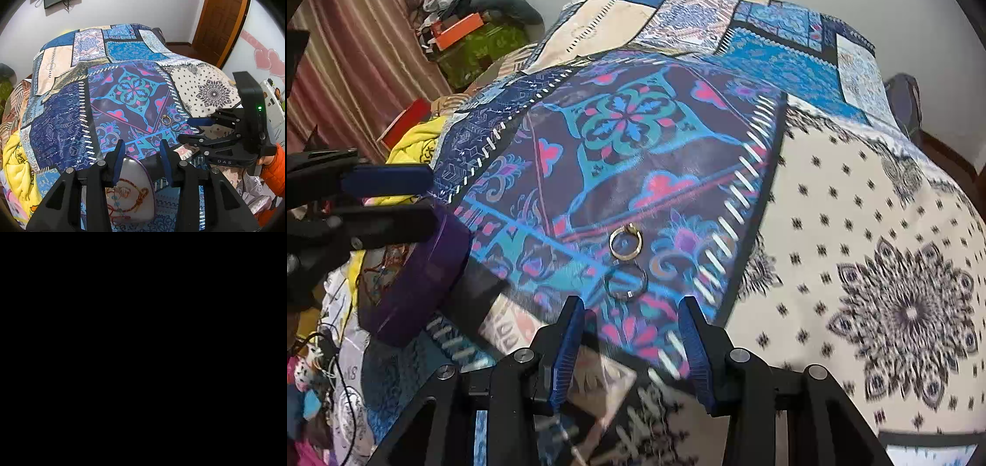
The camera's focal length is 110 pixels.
Operator: Estimate depth: the purple-rimmed round box at pixel column 135, row 189.
Robot: 11.3 centimetres.
Operator: Estimate depth: point column 163, row 75.
Robot: 26.0 centimetres.
Operator: Estimate depth: point column 220, row 38.
Robot: 106.0 centimetres.
Operator: Estimate depth: point column 216, row 131.
Robot: 21.2 centimetres.
Operator: Estimate depth: point column 219, row 110.
Robot: 18.5 centimetres.
